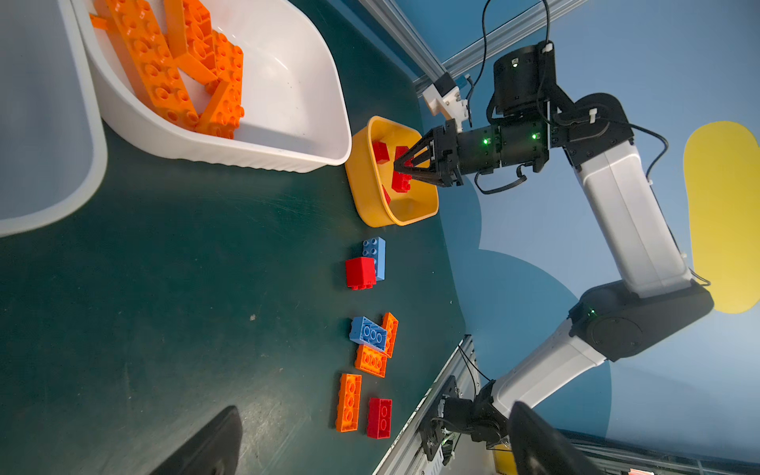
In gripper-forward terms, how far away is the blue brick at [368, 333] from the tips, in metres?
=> Still 0.231 metres.
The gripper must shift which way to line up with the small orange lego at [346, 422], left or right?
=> Left, I think.
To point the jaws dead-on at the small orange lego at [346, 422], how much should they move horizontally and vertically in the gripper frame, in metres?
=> You'd move 0.037 metres to the left and 0.250 metres down.
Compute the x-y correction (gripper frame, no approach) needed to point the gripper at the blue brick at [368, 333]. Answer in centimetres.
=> In the gripper frame, pointing the fingers straight at the blue brick at [368, 333] calls for a shift of 1.0 centimetres to the left and 18.4 centimetres down.
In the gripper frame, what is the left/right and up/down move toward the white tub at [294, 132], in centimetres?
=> In the gripper's frame, pointing the fingers straight at the white tub at [294, 132] calls for a shift of 10.6 centimetres to the left and 6.2 centimetres up.
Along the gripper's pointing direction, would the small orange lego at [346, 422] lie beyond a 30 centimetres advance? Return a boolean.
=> False
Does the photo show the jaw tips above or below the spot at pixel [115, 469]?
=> In the photo, the jaw tips are above the spot at pixel [115, 469].
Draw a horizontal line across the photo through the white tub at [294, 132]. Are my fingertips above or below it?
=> In the photo, the fingertips are below the white tub at [294, 132].
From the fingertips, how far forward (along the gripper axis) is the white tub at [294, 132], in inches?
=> 12.3 inches.
